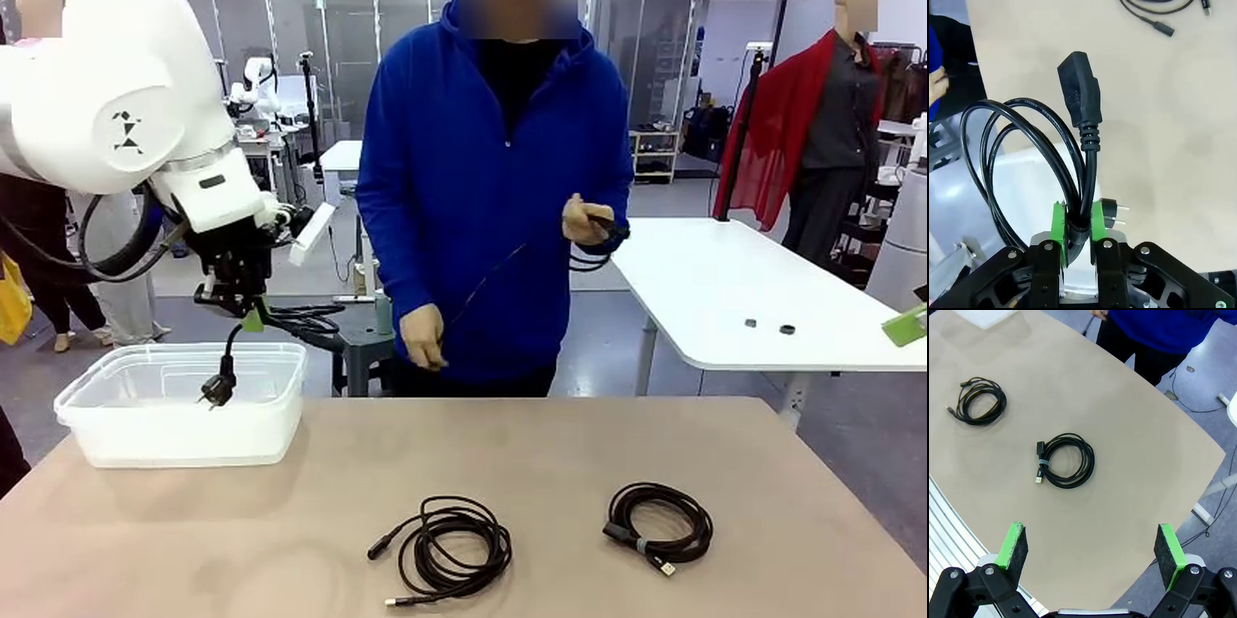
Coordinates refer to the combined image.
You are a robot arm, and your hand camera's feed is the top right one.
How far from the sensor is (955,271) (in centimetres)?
227.9

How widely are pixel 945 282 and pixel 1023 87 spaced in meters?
2.771

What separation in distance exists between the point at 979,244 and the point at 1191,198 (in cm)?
255.7

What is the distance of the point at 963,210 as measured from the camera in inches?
85.49

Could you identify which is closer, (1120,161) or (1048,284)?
(1048,284)

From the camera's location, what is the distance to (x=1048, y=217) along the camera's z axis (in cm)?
54.1

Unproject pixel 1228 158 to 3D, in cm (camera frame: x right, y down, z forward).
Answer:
(26.5, 0.7, 36.8)

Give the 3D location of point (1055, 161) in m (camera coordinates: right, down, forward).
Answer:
(-0.017, 0.004, 0.142)

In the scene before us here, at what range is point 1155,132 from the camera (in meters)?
0.396

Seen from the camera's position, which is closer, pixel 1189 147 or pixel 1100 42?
pixel 1100 42

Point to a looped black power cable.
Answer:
[1079,96]

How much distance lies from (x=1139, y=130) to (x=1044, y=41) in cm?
23.6

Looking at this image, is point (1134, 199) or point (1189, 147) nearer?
point (1189, 147)

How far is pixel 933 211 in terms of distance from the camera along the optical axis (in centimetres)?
243.9

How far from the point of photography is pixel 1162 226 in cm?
46.6

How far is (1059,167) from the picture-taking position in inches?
5.61

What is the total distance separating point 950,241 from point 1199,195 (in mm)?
3133

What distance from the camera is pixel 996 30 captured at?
1.327 feet
